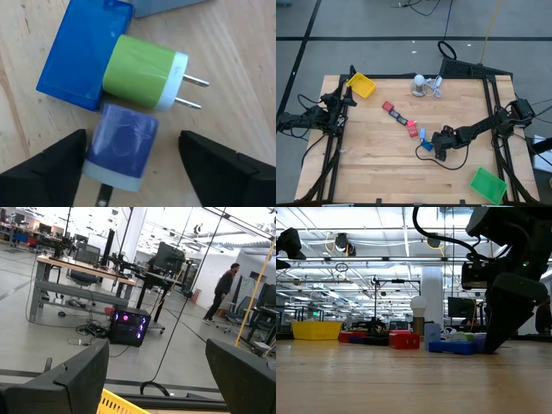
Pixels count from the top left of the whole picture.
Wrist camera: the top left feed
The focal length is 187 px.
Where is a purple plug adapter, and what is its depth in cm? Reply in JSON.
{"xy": [121, 143], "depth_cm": 8.0}
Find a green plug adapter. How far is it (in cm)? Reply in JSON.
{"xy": [141, 72], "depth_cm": 8.7}
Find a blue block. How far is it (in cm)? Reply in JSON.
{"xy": [82, 54], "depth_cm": 9.5}
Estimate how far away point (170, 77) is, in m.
0.085
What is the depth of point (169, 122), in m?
0.112
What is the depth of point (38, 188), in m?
0.055
